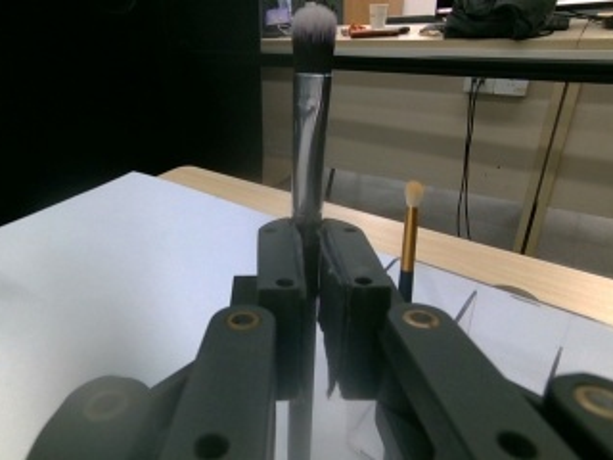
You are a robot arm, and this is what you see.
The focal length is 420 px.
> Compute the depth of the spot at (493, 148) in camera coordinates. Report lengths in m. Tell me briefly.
It's roughly 1.4 m from the lens.
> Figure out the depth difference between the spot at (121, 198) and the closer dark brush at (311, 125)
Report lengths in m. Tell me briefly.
0.5 m, approximately.
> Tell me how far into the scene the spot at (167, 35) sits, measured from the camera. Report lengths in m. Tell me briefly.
Looks like 1.4 m.
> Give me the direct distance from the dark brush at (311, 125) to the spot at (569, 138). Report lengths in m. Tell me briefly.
My estimate is 1.4 m.
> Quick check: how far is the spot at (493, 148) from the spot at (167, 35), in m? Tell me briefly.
About 1.2 m, straight-line.
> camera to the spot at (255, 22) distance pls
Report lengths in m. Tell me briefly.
It's roughly 1.3 m from the lens.
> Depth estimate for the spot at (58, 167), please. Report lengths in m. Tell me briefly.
Its depth is about 1.2 m.
